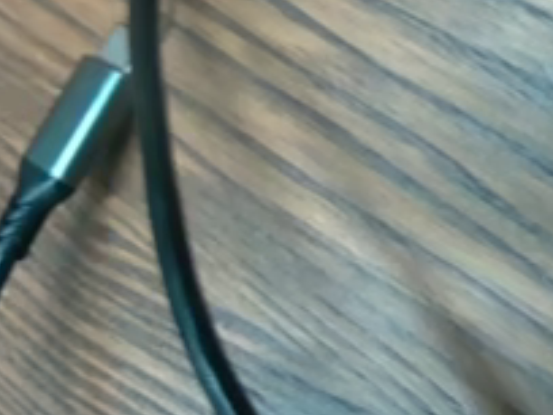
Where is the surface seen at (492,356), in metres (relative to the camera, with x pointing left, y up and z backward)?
(-0.032, -0.022, -0.129)

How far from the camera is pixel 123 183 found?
0.16 metres

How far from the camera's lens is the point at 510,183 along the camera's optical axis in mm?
124

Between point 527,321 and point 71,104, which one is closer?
point 527,321

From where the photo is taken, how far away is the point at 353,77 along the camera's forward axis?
0.440 feet

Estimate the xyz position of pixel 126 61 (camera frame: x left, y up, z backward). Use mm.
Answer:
(25, 25, -154)

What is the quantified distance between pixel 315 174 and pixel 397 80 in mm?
20

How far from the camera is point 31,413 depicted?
0.18m

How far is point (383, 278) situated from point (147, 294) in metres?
0.05

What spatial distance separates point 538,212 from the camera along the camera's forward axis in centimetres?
12.2

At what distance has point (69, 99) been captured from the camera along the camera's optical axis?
15.2 cm

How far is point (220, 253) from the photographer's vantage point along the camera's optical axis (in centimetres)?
15.1

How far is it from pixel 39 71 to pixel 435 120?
0.08 meters

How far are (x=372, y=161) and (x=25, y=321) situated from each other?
0.08 meters

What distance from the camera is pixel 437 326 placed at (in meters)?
0.13

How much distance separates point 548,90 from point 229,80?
0.171ft

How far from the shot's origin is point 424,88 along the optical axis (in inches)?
5.07

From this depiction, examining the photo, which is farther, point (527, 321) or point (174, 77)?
point (174, 77)

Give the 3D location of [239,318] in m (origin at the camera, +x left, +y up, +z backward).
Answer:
(0.006, -0.019, -0.151)

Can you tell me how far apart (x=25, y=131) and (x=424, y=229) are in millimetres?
80
